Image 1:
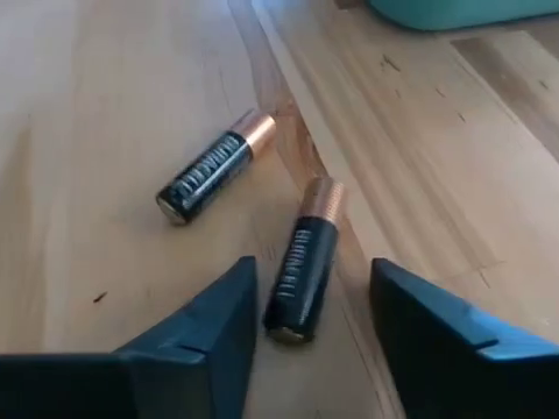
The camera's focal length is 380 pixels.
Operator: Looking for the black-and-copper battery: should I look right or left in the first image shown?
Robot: left
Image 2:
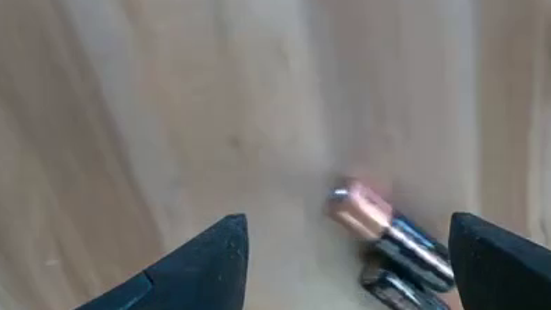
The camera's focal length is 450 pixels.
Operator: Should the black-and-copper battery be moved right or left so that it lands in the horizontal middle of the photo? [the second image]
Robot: left
